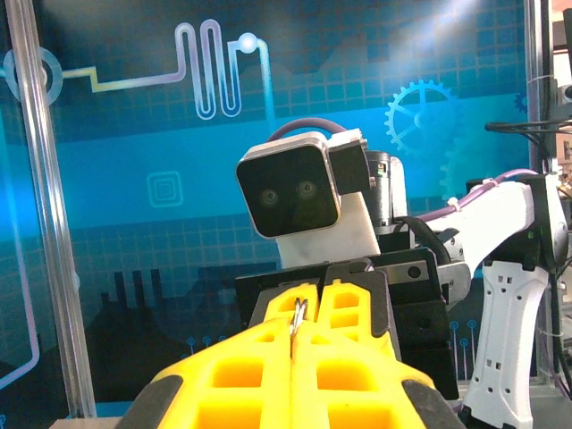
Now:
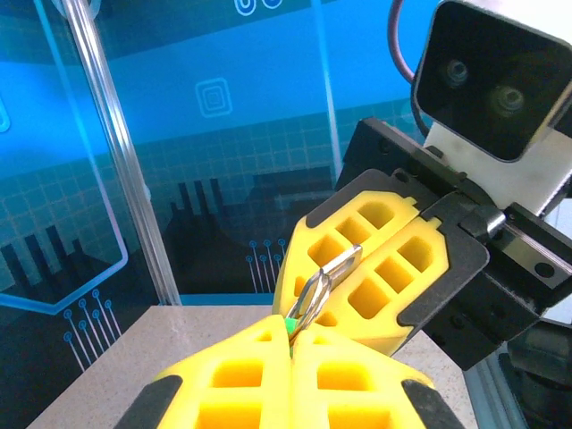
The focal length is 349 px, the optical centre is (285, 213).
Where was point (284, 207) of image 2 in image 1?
[228, 302]
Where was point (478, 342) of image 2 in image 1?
moved
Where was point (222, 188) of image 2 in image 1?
[164, 279]
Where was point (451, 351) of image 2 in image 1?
moved
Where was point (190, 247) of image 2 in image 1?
[118, 344]
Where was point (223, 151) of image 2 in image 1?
[169, 241]
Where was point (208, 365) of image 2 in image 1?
on the gripper
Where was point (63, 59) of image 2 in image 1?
[6, 138]
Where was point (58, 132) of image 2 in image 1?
out of view
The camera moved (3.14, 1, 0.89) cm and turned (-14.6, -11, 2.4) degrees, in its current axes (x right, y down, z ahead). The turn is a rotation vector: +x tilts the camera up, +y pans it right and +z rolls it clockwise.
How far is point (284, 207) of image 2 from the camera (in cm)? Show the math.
Match in image 1: (228, 302)
Lens distortion: small
Corrected for the turn = (228, 302) rotated by (14.6, 11, -2.4) degrees = (298, 211)
Shift in x = 298 - 284 = 14 px
Pixels from centre = 298 - 285 = 13 px
Depth = (focal length * move right - pixels from centre * move ahead) / shift = (349 * 3.14 - 13 * 0.89) / 14 = (1095.86 - 11.57) / 14 = 1084.29 / 14 = 77.4 cm
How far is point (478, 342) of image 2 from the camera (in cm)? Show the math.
Match in image 1: it moved, so can't triangulate
Depth by eye ≈ 14.1 cm
